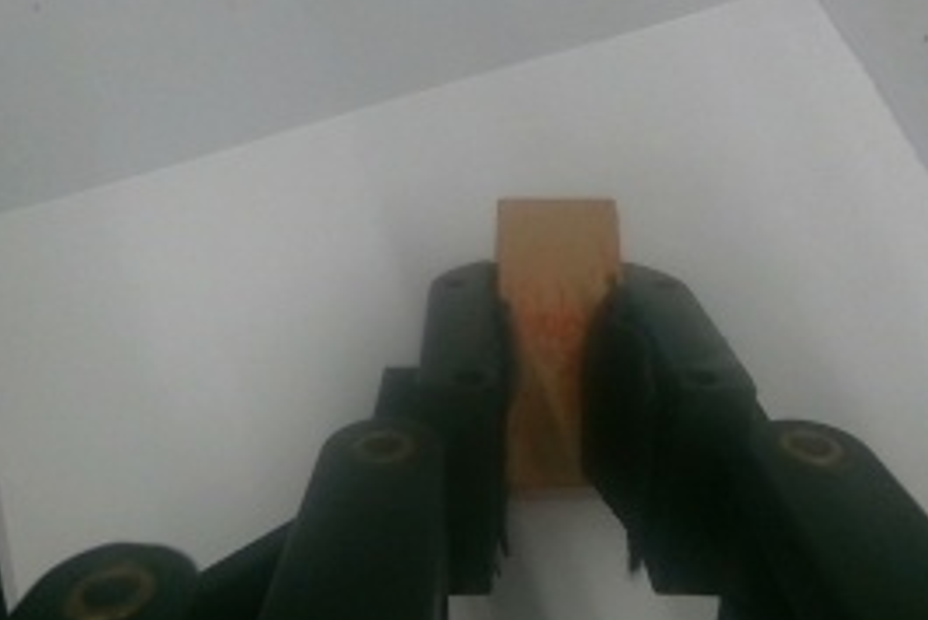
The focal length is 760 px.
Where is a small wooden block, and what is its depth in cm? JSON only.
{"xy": [555, 232], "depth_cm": 9.2}
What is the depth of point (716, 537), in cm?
7.6
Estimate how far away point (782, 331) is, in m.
0.115
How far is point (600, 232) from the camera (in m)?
0.092
